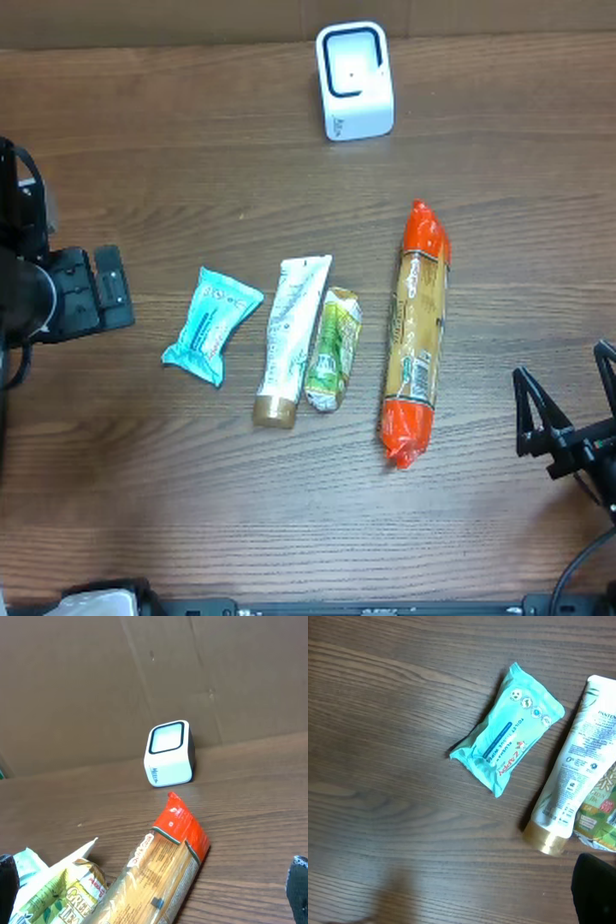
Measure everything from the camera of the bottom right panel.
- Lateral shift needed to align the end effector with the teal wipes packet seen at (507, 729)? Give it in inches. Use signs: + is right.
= 3.7
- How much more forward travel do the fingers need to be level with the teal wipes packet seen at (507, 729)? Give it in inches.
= 8.8
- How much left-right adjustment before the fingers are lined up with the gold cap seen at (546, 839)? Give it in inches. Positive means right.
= 5.5
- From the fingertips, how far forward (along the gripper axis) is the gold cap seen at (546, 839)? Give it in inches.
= 6.9
